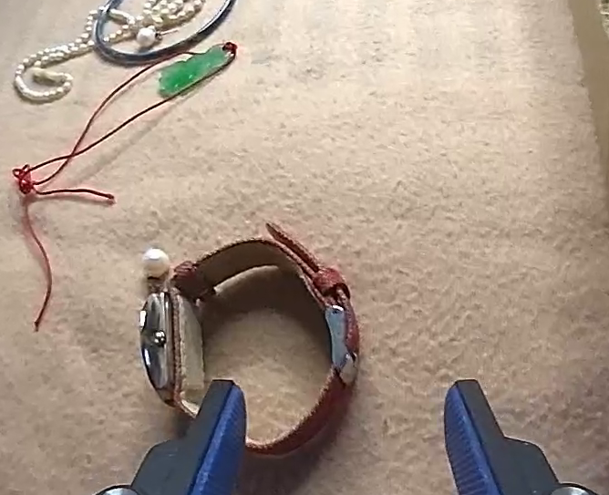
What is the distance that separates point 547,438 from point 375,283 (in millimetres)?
65

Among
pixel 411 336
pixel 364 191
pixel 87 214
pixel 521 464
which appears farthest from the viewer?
pixel 87 214

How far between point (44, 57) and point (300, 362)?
0.202 meters

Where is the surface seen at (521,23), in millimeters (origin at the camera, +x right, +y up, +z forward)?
(82, 86, 191)

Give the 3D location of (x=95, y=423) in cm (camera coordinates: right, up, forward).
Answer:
(-6.6, -5.4, 16.1)

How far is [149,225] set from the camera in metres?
0.188

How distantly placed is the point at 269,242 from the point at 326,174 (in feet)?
0.124

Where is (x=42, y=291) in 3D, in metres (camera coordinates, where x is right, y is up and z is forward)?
(-0.095, -0.016, 0.186)

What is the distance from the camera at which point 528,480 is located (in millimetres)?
81

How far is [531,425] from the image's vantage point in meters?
0.134

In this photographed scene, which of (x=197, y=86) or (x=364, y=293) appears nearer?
(x=364, y=293)

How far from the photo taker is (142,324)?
0.147 metres

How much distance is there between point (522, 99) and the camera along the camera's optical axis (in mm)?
176

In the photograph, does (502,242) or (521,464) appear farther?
(502,242)

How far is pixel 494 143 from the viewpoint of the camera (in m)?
0.171

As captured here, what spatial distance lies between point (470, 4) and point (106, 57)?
0.531 feet

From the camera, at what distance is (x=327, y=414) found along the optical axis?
14.1 centimetres

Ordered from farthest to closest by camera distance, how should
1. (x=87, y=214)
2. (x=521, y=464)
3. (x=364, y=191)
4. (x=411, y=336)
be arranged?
(x=87, y=214) > (x=364, y=191) > (x=411, y=336) > (x=521, y=464)

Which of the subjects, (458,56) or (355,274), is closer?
(355,274)

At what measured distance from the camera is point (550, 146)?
166 mm

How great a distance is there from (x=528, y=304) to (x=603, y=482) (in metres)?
0.054

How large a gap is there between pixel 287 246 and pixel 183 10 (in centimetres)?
14.9

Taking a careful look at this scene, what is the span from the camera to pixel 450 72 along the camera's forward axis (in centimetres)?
18.7
